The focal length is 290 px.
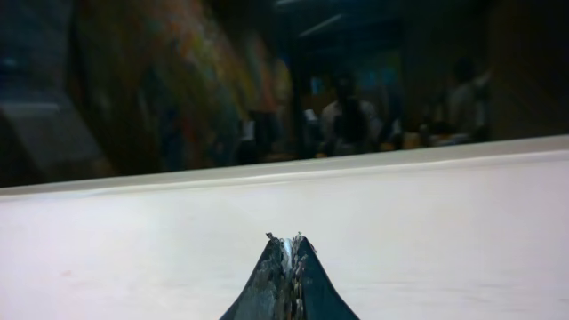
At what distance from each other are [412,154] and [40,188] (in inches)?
32.64

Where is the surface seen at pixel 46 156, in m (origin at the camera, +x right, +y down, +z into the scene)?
(-0.663, -0.004, 0.805)

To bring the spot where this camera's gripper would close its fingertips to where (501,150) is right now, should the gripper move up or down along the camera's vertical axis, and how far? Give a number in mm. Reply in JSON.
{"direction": "up", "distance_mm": 47}

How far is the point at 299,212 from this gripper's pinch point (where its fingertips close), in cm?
43.3

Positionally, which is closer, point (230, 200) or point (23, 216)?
point (230, 200)

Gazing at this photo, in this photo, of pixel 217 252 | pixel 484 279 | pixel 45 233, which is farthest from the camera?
pixel 45 233

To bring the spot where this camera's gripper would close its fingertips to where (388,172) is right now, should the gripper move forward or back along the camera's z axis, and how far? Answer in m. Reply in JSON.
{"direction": "forward", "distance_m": 0.383}

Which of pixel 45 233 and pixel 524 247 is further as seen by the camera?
pixel 45 233

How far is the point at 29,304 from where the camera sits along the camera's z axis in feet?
2.373

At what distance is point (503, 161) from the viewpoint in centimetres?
43.6

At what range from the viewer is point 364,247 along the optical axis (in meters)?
0.507

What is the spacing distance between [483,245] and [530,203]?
9.5 cm

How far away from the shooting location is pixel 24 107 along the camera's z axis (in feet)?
2.624

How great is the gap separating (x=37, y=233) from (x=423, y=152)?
863 mm

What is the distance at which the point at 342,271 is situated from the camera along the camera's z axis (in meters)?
0.523

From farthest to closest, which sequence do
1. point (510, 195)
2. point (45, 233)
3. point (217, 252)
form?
point (45, 233)
point (217, 252)
point (510, 195)

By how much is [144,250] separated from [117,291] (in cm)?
13.7

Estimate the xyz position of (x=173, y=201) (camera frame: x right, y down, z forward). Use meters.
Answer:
(-0.215, 0.086, 0.574)

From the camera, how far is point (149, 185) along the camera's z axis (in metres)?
0.588

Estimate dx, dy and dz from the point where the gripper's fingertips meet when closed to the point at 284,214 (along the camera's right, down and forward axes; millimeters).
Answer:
(4, 68, 434)

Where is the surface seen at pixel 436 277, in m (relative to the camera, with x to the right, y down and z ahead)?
(0.265, 0.204, 0.488)

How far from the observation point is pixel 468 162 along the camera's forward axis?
44.8cm

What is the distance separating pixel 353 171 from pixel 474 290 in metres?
0.283

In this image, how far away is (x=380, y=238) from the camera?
1.634 ft

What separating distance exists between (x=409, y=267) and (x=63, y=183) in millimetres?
771

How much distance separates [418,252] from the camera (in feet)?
1.599

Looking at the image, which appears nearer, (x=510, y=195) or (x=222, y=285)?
(x=510, y=195)
